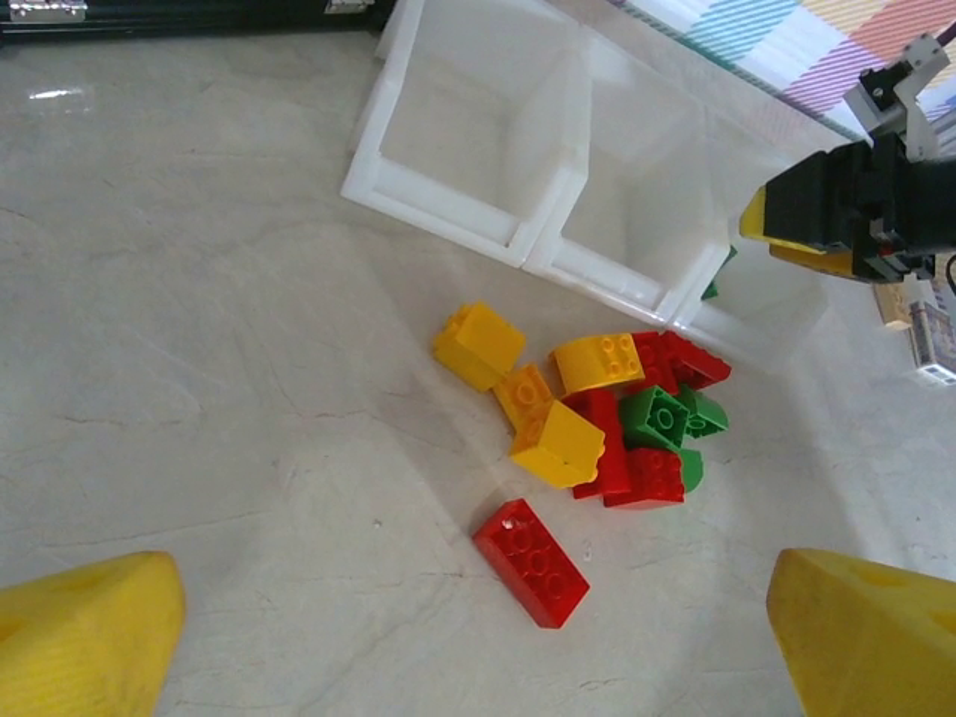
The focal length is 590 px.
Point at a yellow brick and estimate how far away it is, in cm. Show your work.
Position in the image: (480, 347)
Edges: (447, 322), (510, 369)
Size in pixels = sqrt((510 - 447)^2 + (369 - 322)^2) = 79 px
True size ≈ 4.6 cm
Depth = focal length * true size / size in pixels = 590 * 4.6 / 79 = 34.4 cm
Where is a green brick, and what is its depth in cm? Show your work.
Position in the image: (652, 414)
Edges: (620, 418), (687, 418)
Size in pixels = 687 - 620 = 67 px
True size ≈ 4.5 cm
Depth = focal length * true size / size in pixels = 590 * 4.5 / 67 = 39.6 cm
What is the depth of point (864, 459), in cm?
53.9
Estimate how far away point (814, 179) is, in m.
0.355
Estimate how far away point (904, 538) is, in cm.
52.6
